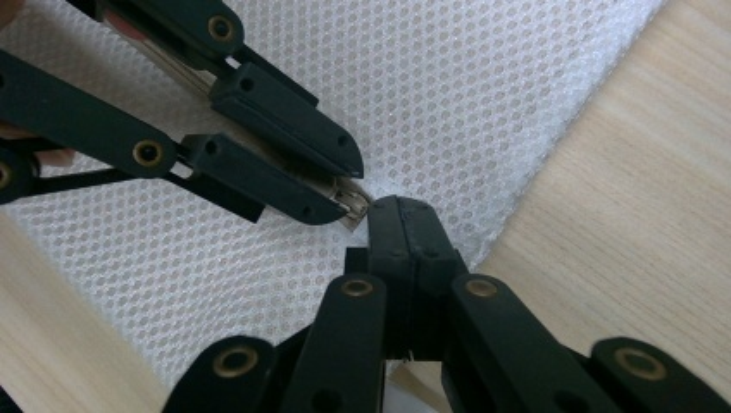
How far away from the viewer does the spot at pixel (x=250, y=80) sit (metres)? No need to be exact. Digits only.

0.08

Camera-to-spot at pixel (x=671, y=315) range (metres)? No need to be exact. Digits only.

0.10

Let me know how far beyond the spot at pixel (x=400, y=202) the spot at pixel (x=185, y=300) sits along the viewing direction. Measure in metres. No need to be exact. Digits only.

0.03

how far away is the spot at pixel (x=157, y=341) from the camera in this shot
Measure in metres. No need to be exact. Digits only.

0.12

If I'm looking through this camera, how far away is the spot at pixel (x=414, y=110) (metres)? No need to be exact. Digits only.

0.12

